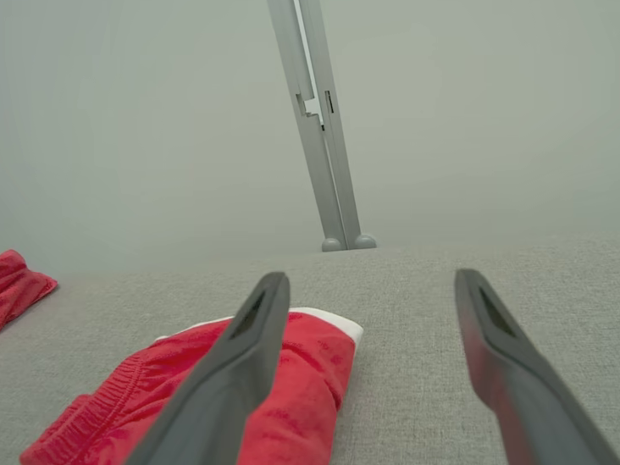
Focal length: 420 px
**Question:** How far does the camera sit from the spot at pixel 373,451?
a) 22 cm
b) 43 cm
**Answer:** a

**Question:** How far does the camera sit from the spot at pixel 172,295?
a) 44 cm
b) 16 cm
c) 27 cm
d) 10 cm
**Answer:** a

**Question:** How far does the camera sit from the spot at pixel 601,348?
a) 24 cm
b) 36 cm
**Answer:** a

